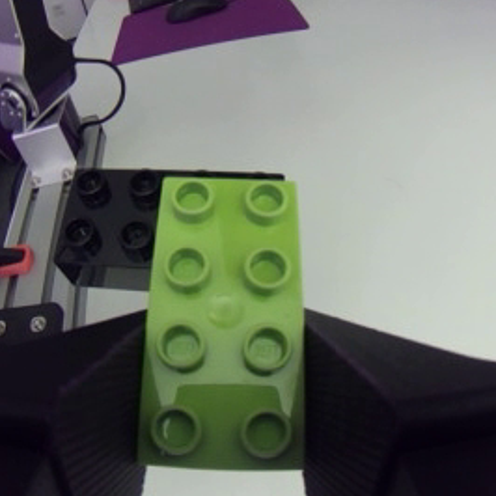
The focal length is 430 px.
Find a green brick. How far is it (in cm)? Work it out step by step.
Location: (222, 355)
Edge pixels: (148, 323), (303, 323)
Span in pixels = 303 - 148 = 155 px
Real span ≈ 3.3 cm
Depth = focal length · real span / span in pixels = 430 · 3.3 / 155 = 9.2 cm
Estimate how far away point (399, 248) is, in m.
0.354
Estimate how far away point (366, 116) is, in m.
0.486
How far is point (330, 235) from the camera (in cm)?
37.7
